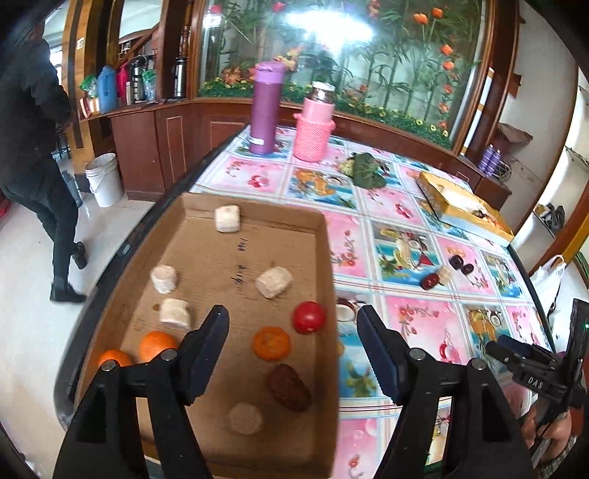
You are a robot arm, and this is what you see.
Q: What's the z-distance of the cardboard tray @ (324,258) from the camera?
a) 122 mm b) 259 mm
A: b) 259 mm
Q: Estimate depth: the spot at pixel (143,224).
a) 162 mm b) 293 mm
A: b) 293 mm
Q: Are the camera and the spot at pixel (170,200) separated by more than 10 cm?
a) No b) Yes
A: b) Yes
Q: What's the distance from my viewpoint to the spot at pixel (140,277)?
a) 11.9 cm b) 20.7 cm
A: b) 20.7 cm
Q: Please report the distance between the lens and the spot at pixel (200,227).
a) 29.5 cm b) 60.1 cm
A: a) 29.5 cm
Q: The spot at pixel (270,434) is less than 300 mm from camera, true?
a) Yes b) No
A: a) Yes
